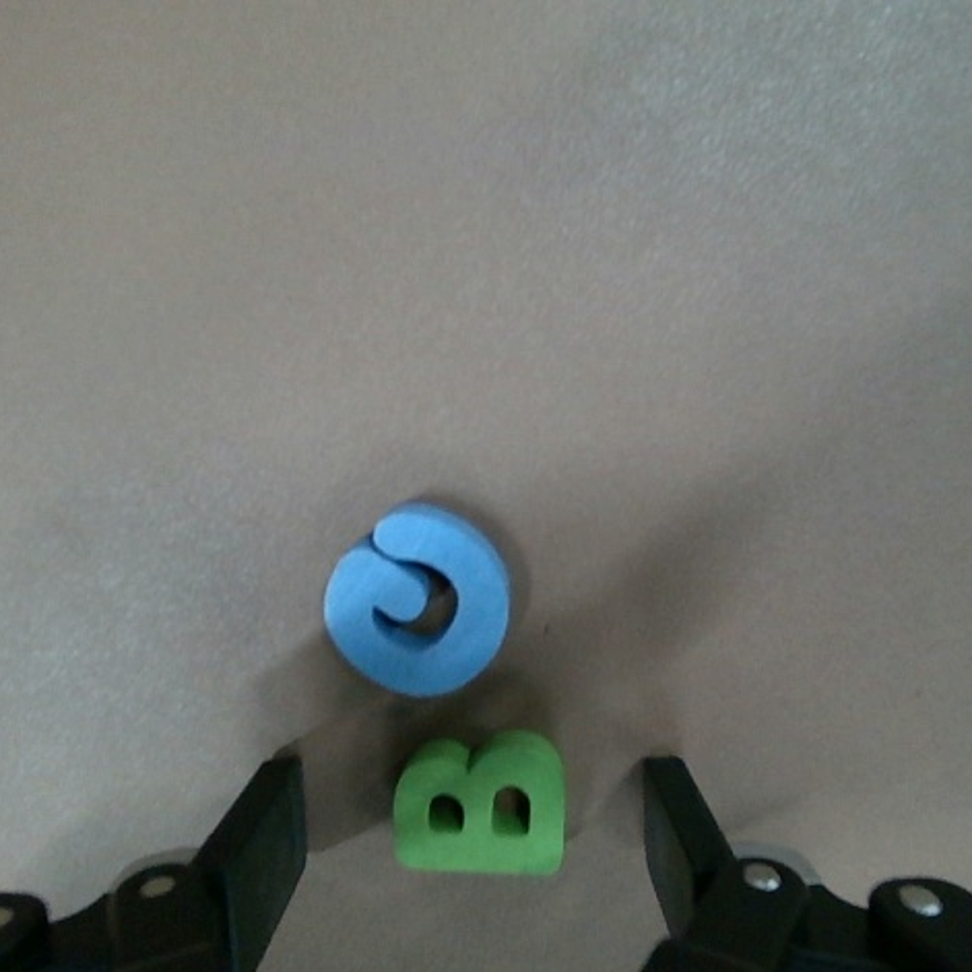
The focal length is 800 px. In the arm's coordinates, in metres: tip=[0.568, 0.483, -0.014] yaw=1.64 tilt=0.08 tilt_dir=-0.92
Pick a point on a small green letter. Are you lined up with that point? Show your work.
Small green letter: pixel (486, 810)
Spot straight below the gripper: (472, 789)
Offset right in the picture ≈ 0.005 m
Offset up in the picture ≈ 0.008 m, after correcting for the viewing angle (in raw pixels, the point is below the landing spot)
Picture right, in the arm's axes = (cos(yaw), sin(yaw)) = (cos(1.64), sin(1.64)) = (-0.069, 0.998)
Picture up, in the arm's axes = (-sin(yaw), cos(yaw)) = (-0.998, -0.069)
Move = offset right · picture right + offset up · picture up = 0.005 · (-0.069, 0.998) + 0.008 · (-0.998, -0.069) = (-0.008, 0.004) m
Target = tip + move = (0.568, 0.483) + (-0.008, 0.004) = (0.560, 0.487) m
Length of the move = √((-0.008)² + 0.004²) = 0.009 m
Lined up (within 0.02 m)? 0.009 < 0.02, so yes
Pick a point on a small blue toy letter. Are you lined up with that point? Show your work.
Small blue toy letter: pixel (380, 587)
Spot straight below the gripper: (472, 789)
Offset right in the picture ≈ -0.013 m
Offset up in the picture ≈ 0.049 m
Picture right, in the arm's axes = (cos(yaw), sin(yaw)) = (cos(1.64), sin(1.64)) = (-0.069, 0.998)
Picture up, in the arm's axes = (-sin(yaw), cos(yaw)) = (-0.998, -0.069)
Move = offset right · picture right + offset up · picture up = -0.013 · (-0.069, 0.998) + 0.049 · (-0.998, -0.069) = (-0.048, -0.016) m
Target = tip + move = (0.568, 0.483) + (-0.048, -0.016) = (0.520, 0.467) m
Length of the move = √((-0.048)² + (-0.016)²) = 0.051 m
Lined up (within 0.02 m)? 0.051 ≥ 0.02, so no
